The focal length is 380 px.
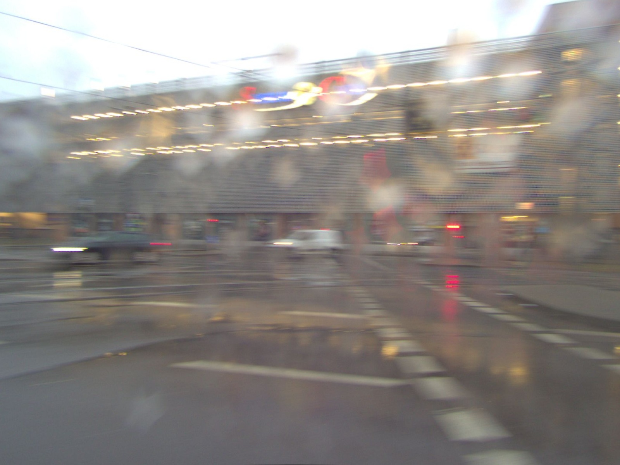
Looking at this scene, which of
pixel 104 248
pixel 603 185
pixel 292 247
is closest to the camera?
pixel 104 248

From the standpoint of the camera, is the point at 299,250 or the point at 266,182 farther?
the point at 266,182

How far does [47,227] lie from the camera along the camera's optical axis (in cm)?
6221

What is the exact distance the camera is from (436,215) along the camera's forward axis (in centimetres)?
4610

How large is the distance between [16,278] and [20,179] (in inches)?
2776

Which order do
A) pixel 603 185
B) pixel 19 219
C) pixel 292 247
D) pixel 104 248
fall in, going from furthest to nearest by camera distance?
pixel 19 219 > pixel 603 185 > pixel 292 247 > pixel 104 248

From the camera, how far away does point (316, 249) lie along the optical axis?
2511 centimetres

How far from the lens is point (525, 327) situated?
21.1 metres

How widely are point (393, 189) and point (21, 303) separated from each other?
43.4 meters

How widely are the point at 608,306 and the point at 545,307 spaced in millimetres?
1033

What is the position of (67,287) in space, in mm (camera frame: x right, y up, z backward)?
(-5720, -1252, -8763)

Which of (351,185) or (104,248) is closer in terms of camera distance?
(104,248)

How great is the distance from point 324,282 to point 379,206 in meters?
22.2

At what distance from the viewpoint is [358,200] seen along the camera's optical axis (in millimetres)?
47940

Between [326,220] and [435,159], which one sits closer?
[435,159]

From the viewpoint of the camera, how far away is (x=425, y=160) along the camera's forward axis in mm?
45959

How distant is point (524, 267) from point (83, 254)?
22034mm

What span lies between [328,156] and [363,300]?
42.3m

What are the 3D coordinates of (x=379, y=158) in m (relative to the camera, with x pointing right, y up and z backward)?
(8.49, 8.77, -47.48)

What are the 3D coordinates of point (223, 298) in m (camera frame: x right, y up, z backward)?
(-6.09, -4.43, -26.45)

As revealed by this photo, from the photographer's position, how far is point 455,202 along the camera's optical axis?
1771 inches

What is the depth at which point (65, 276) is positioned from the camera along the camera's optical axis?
10906 mm

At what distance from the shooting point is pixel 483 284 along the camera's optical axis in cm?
1169
